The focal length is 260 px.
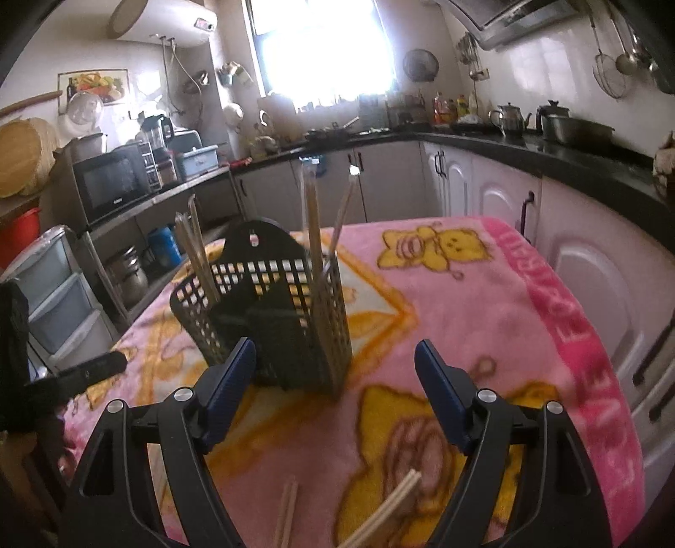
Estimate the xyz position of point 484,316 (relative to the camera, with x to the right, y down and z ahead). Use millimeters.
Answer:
(186, 49, 282)

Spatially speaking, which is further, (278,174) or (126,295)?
(278,174)

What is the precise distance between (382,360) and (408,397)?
55 mm

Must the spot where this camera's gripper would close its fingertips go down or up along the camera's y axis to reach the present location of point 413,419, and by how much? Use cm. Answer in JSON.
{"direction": "down", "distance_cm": 9.1}

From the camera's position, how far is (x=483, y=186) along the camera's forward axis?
66.2 cm

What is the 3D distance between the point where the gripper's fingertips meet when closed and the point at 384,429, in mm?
127

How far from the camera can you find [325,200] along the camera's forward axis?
1667 mm

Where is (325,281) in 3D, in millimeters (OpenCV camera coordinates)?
(-8, 4, 212)

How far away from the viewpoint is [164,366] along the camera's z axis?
314 mm

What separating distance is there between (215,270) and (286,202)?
150.6 cm

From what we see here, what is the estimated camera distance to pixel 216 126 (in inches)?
64.61

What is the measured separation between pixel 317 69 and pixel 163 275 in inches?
78.36

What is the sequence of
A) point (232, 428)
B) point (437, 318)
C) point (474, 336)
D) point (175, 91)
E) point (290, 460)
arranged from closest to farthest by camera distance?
point (290, 460)
point (232, 428)
point (474, 336)
point (437, 318)
point (175, 91)

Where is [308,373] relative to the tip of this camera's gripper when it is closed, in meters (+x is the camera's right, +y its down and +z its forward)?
(-0.026, 0.054, 0.101)

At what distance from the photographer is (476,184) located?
0.715 m

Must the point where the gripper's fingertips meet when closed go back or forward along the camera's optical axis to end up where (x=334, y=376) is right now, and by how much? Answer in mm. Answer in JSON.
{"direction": "forward", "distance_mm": 100}

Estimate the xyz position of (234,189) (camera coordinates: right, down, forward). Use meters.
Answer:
(-0.698, -0.608, 1.624)

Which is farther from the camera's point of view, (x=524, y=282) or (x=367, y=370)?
(x=524, y=282)

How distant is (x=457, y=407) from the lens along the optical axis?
6.9 centimetres

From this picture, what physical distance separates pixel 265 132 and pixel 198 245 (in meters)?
1.879

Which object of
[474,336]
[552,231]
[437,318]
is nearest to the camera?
[474,336]

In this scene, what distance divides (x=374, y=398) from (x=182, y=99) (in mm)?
2268

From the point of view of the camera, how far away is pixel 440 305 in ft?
1.050

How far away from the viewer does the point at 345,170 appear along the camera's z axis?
1544mm

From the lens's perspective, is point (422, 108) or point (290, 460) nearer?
point (290, 460)

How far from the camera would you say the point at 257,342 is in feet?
0.744

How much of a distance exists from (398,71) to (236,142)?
1.451m
